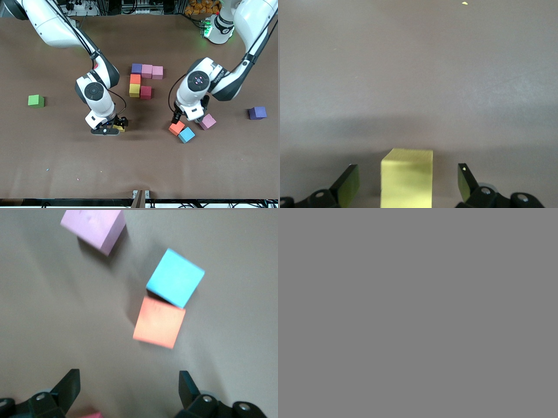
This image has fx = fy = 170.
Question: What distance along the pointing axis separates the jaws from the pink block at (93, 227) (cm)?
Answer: In the pointing direction, the distance still to close between the jaws and the pink block at (93, 227) is 7.3 cm.

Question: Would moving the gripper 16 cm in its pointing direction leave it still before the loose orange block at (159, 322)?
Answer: No

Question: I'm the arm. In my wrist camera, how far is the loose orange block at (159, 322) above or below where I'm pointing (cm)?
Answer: Aligning the fingers with the loose orange block at (159, 322), as seen in the wrist camera, takes a vertical move of 4.5 cm up.

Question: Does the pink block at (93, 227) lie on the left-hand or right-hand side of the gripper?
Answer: With the gripper as reference, the pink block at (93, 227) sits to the left.

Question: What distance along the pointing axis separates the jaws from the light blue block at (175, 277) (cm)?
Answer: The approach depth from the fingertips to the light blue block at (175, 277) is about 7.8 cm.

